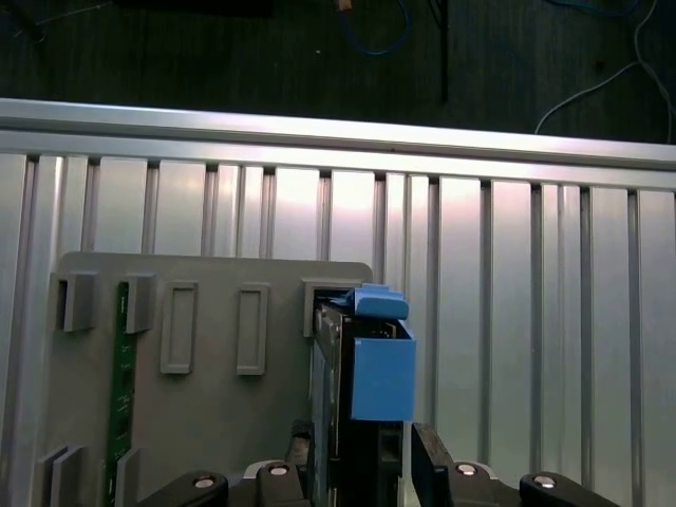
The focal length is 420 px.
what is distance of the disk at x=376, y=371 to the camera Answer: 131mm
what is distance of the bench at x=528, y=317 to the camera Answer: 308mm
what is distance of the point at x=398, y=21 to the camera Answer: 1188mm
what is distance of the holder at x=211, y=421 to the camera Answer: 271mm
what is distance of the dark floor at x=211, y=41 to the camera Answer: 1128mm
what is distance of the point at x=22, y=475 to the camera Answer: 266mm
